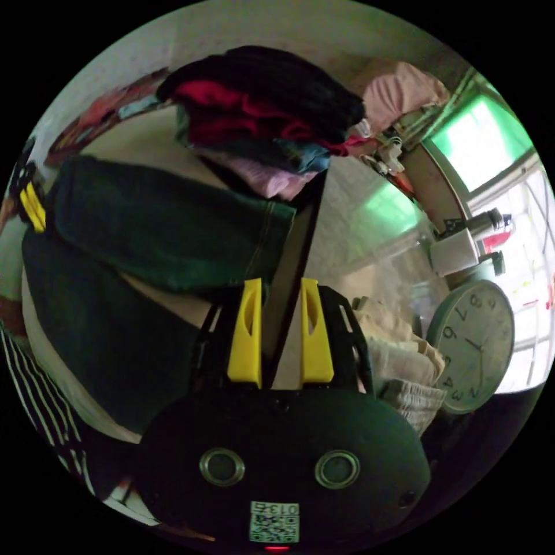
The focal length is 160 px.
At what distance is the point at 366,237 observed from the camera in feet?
1.13

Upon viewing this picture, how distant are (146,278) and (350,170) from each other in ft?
1.97

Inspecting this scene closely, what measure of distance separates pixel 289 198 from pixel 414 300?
431 millimetres

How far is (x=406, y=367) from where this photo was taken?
20.3 centimetres

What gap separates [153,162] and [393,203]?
77.3 centimetres

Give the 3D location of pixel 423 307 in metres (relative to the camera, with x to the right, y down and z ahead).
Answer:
(0.431, 0.078, 0.362)

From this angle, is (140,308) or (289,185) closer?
(140,308)

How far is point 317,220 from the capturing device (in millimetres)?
310

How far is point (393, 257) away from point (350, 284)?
0.19 meters

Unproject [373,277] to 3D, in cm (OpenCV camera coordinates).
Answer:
(20.9, -0.7, 31.9)

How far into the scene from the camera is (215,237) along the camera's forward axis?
0.919ft

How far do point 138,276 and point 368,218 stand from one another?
21.14 inches

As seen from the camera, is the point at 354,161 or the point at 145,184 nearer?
the point at 145,184

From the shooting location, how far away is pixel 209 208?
0.938ft

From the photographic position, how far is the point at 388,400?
16.9cm

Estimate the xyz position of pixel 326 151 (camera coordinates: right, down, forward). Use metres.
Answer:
(0.092, -0.246, 0.243)

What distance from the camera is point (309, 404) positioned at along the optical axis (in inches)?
1.76

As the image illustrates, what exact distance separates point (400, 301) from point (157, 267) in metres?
0.54

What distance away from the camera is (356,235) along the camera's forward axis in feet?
1.10

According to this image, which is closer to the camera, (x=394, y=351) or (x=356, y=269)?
(x=394, y=351)

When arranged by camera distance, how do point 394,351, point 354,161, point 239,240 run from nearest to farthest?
1. point 394,351
2. point 239,240
3. point 354,161

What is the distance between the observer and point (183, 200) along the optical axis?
278mm

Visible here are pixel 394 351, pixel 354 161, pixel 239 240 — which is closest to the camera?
pixel 394 351
